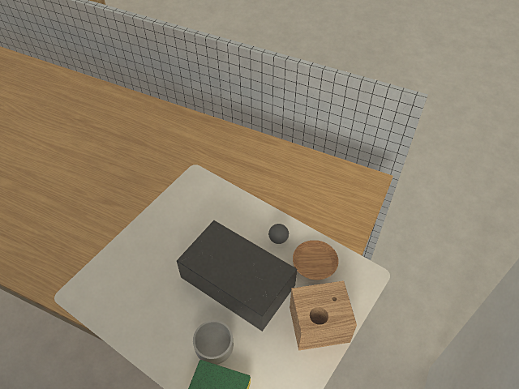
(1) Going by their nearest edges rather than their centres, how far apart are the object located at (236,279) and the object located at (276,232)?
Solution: Approximately 4.7cm
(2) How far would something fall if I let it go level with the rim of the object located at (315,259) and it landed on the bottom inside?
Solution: Approximately 1.0cm
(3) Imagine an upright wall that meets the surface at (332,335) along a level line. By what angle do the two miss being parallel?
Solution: Approximately 0°
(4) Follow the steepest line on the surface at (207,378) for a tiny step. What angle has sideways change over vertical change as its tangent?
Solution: Approximately 90°
